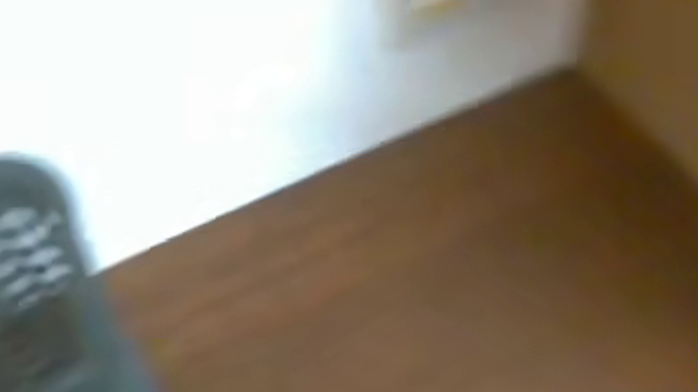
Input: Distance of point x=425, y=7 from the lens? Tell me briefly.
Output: The camera is 0.659 meters from point x=425, y=7.
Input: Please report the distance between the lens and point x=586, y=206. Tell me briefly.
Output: Somewhere near 0.706 meters.
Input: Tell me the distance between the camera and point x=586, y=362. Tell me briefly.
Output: Approximately 0.608 meters.
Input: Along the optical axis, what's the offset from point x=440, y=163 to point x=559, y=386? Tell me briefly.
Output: About -0.165 meters.
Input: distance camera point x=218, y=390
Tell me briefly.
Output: 0.628 meters from the camera.
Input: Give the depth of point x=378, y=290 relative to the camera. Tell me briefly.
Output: 0.674 meters or so.
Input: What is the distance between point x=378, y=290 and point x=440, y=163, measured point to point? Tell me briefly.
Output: I'd say 0.174 meters.
